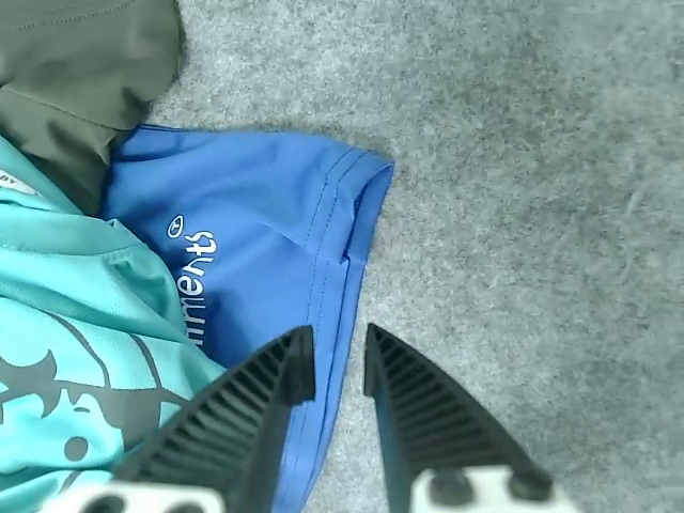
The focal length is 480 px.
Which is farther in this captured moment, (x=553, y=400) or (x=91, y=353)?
(x=553, y=400)

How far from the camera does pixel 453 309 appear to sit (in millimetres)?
249

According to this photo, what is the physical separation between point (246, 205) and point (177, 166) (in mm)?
42

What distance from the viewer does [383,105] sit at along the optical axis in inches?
9.42

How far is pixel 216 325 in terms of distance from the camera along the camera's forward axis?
262mm

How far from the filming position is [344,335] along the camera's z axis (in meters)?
0.253

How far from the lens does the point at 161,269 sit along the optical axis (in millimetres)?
237

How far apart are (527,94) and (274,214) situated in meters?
0.133

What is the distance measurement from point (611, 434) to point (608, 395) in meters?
0.021

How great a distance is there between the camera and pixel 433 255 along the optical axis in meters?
0.246

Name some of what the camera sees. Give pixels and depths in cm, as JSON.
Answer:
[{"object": "blue shirt", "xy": [246, 267], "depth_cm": 24.4}, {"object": "teal shirt", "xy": [64, 321], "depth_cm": 19.9}, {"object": "olive shirt", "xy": [84, 64], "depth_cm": 23.7}]

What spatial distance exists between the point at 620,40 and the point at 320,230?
6.49 inches

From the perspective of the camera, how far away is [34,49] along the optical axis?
244 mm

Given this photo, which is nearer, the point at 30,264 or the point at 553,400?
the point at 30,264

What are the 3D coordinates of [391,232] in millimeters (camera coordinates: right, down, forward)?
(26, -13, 247)

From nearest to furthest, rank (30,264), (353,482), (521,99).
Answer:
(30,264)
(521,99)
(353,482)

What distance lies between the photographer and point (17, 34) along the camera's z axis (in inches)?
9.61

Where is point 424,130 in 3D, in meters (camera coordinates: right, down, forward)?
(0.042, -0.063, 0.239)
